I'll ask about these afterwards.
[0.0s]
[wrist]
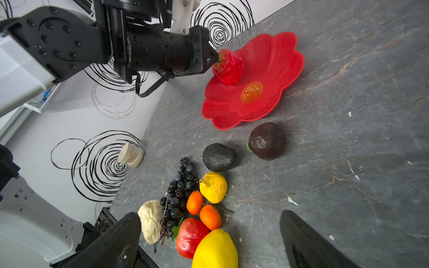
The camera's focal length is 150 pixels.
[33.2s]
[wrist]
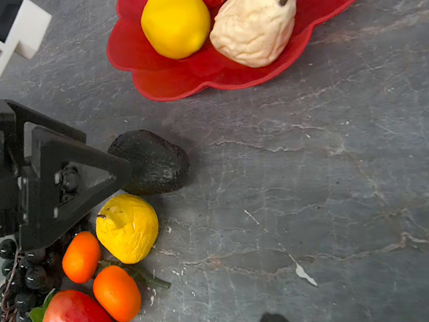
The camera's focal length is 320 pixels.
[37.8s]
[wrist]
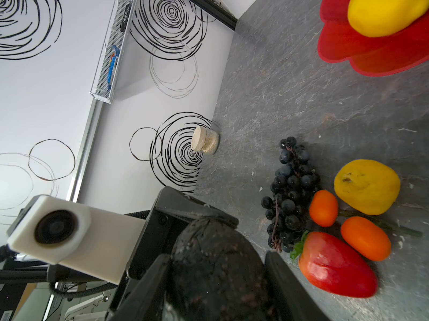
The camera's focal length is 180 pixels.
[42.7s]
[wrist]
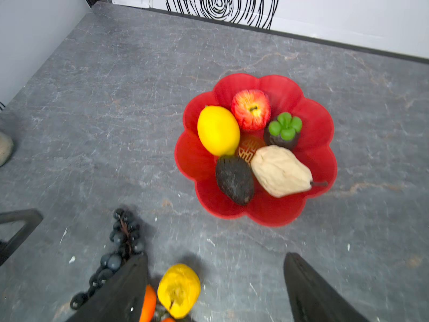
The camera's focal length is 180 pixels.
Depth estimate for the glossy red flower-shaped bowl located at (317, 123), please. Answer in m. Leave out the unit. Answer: 0.297
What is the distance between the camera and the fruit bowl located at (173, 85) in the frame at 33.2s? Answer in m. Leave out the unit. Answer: 0.317
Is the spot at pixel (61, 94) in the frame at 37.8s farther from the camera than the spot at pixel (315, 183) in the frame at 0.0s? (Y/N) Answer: Y.
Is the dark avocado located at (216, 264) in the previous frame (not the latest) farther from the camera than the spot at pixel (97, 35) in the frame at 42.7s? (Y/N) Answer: N.
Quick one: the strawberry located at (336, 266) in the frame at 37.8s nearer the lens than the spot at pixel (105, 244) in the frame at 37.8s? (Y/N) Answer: N.
